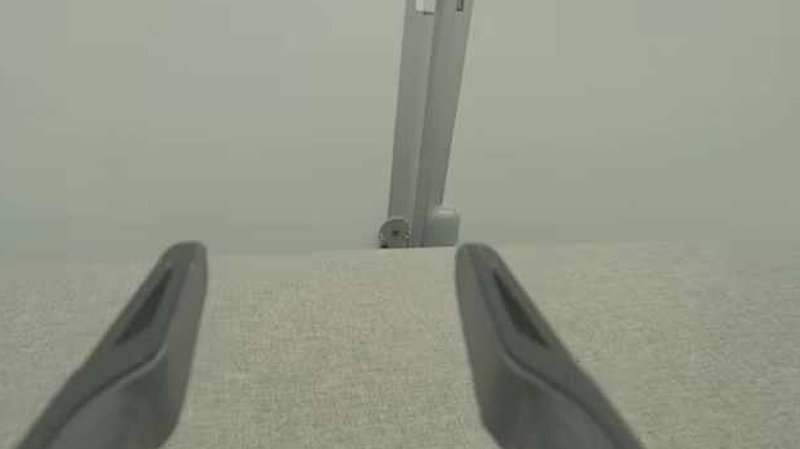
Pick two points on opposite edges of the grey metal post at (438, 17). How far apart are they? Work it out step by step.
Actual size ≈ 7.0 cm
Endpoints: (405, 14), (471, 20)
Size in the image = sqrt((471 - 405)^2 + (20 - 14)^2) = 66 px
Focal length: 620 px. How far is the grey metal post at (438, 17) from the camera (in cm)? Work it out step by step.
Depth = focal length * actual size / size in the image = 620 * 7.0 / 66 = 65.8 cm
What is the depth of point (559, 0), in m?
0.630
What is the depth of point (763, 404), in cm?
27.0
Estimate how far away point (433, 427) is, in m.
0.255
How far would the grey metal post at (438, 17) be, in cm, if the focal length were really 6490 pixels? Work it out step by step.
Depth = focal length * actual size / size in the image = 6490 * 7.0 / 66 = 688.3 cm
